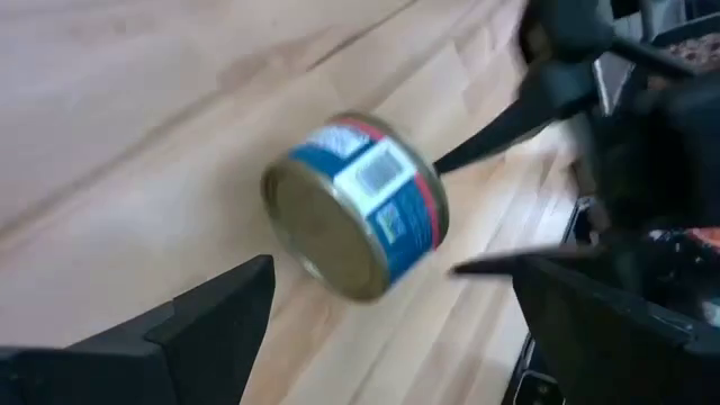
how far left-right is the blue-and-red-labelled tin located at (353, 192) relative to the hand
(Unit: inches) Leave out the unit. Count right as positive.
-0.5
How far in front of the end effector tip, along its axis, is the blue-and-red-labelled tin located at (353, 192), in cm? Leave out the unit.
3.5
